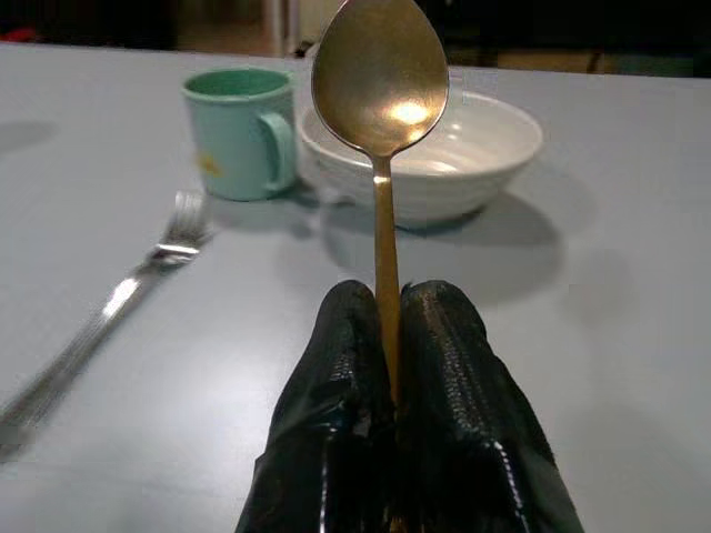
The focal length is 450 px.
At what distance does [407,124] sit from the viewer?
5.35 inches

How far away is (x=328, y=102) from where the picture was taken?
0.444ft

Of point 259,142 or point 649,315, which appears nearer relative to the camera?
point 649,315

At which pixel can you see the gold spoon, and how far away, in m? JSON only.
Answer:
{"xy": [380, 79], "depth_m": 0.136}

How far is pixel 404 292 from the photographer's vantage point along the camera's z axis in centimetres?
9.4

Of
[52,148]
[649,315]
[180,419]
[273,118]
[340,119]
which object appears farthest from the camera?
[52,148]

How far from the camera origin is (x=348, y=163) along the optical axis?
0.811 ft

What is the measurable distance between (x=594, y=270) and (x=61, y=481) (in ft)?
0.941

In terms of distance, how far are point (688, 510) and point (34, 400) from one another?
26.5cm

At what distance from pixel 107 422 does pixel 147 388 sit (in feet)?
0.067

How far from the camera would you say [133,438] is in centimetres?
18.4

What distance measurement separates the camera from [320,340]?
0.242 ft

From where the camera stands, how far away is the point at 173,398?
19.9 centimetres

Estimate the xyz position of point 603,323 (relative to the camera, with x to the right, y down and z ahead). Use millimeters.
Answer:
(131, 32, 236)

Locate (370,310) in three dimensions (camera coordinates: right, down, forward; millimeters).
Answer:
(3, 9, 83)

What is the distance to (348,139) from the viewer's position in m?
0.135

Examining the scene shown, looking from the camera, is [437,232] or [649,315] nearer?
[649,315]

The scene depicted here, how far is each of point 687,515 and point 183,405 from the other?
19.9cm
